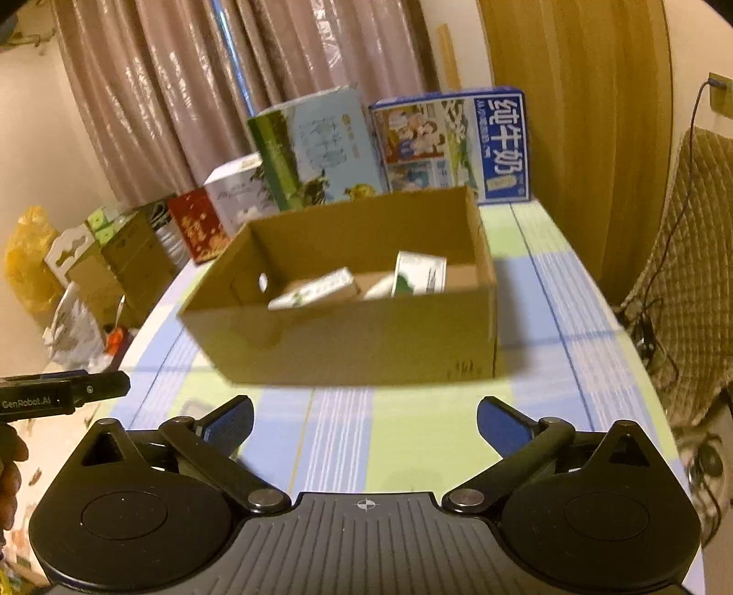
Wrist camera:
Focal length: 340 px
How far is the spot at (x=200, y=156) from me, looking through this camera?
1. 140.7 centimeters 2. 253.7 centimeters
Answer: 1
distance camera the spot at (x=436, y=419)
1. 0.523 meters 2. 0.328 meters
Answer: 2
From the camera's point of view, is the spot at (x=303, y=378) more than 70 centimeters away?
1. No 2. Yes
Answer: 1
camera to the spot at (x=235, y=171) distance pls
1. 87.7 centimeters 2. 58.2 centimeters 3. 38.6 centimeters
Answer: 2
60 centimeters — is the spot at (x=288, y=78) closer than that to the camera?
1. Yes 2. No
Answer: 2
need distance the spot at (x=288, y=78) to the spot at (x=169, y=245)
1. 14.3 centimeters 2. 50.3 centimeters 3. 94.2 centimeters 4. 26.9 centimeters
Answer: 3
